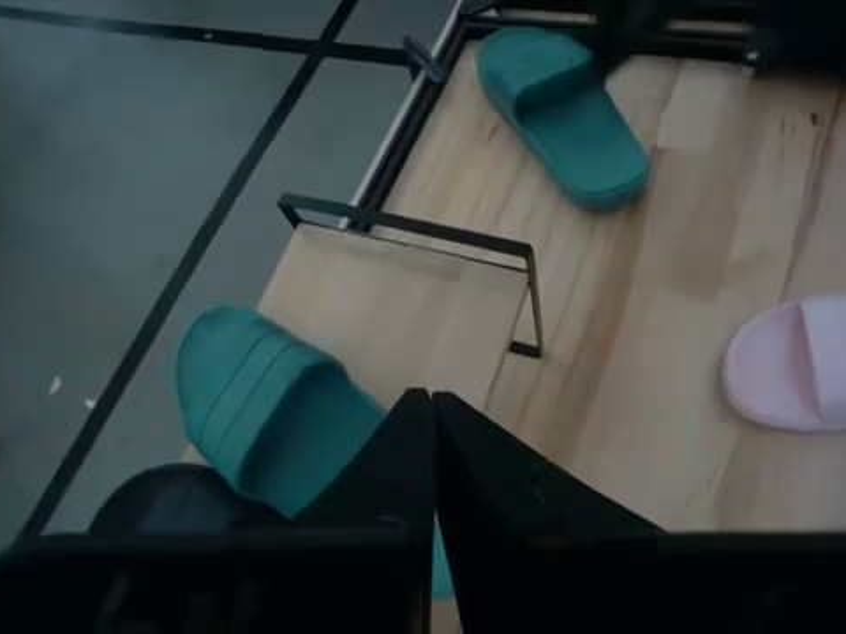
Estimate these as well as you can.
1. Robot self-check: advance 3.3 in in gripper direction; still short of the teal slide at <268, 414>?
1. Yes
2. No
1.
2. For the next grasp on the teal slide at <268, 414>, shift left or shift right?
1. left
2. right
1.
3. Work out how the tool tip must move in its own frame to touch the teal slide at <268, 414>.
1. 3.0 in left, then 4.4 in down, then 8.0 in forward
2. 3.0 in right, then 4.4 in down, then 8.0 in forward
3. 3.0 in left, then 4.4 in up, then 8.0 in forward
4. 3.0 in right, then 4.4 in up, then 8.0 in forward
1.
